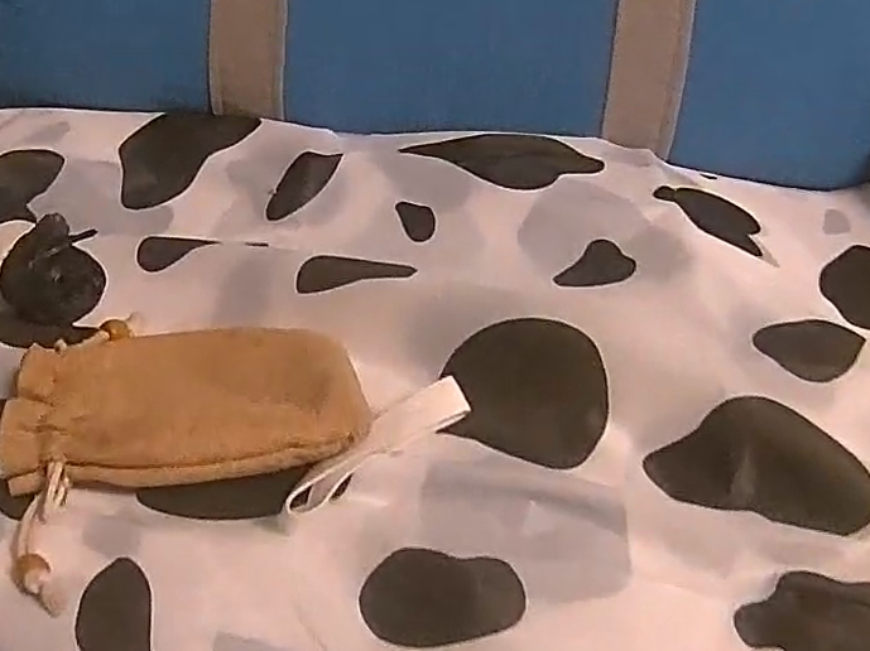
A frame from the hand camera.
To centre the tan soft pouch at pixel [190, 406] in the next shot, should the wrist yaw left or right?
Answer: left
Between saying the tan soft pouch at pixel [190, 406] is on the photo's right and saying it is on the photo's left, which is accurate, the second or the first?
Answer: the second
